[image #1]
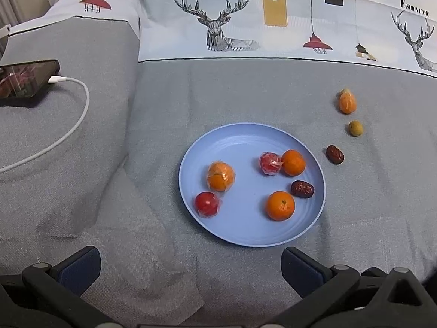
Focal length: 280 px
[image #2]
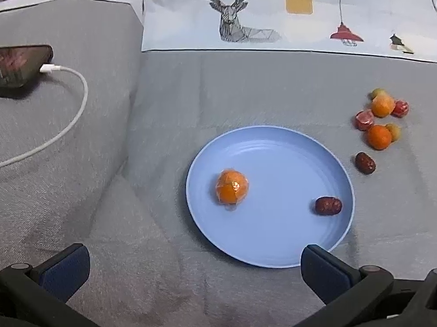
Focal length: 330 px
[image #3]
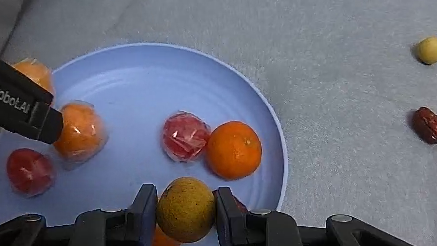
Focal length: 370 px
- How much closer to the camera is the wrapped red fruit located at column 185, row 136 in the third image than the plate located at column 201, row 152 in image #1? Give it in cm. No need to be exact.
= 16
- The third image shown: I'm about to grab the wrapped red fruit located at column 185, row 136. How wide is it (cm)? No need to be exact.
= 3
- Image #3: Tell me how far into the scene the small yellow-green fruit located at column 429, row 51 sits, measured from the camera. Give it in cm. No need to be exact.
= 29
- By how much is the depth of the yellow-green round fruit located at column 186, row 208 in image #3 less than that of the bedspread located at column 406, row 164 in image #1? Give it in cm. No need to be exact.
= 25
